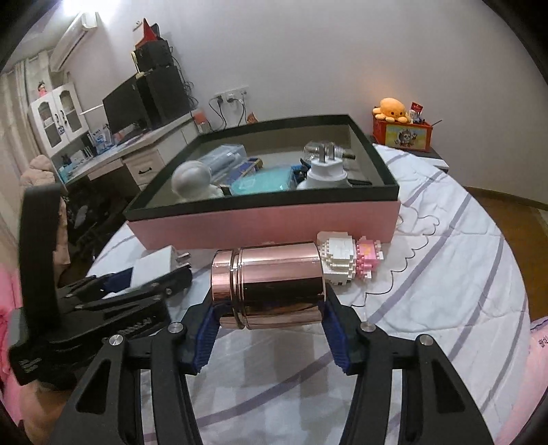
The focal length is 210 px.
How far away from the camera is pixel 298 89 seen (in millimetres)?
1026

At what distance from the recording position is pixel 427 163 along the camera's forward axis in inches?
9.85

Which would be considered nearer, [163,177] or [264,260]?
[264,260]

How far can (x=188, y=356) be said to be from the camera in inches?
2.51

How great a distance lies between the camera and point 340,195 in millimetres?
151

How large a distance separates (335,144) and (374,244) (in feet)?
0.807

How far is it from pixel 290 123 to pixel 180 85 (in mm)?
1185

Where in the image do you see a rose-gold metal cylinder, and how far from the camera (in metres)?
[270,284], 0.095 metres

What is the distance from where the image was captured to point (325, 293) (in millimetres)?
96

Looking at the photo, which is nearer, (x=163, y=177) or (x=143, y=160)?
(x=163, y=177)

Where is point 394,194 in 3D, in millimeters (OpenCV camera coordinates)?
(96, -31, 142)

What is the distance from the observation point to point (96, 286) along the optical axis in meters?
0.141

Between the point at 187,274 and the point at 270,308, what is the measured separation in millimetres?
106

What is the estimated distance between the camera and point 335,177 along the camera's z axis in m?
0.176

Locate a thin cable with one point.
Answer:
(392, 280)

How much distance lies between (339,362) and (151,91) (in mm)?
1355

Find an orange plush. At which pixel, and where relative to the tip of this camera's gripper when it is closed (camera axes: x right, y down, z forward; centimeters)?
(392, 107), offset (62.3, -68.0, 66.9)

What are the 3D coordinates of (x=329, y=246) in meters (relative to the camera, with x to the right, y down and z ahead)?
(0.045, 0.009, 0.156)

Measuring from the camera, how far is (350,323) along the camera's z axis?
3.14 inches

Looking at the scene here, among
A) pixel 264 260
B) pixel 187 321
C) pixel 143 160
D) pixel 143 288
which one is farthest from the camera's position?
pixel 143 160
